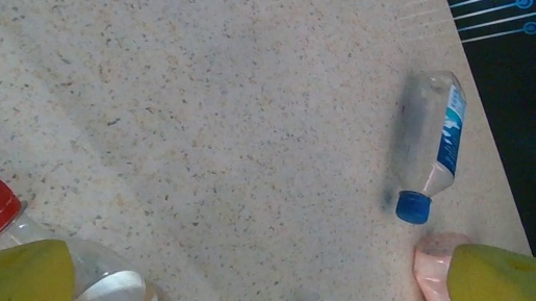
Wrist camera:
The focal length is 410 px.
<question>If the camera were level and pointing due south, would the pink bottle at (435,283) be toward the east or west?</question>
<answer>West</answer>
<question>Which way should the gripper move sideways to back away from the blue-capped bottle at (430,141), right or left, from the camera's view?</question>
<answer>Left</answer>
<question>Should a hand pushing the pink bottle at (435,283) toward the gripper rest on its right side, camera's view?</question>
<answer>Yes</answer>
